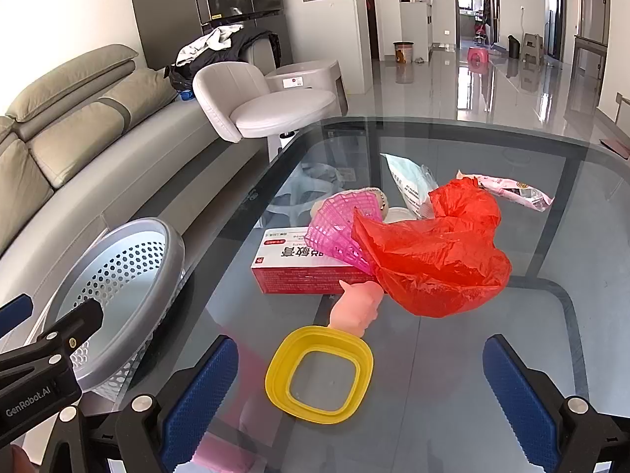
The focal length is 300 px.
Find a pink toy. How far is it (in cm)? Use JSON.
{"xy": [354, 311], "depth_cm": 22.3}
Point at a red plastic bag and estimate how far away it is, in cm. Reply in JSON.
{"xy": [439, 266], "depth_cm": 15.0}
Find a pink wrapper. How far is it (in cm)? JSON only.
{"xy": [503, 187], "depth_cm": 31.9}
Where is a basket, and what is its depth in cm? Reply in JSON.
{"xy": [131, 270], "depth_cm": 39.1}
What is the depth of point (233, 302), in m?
0.279
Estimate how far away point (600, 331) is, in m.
0.217
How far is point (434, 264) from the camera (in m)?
0.150
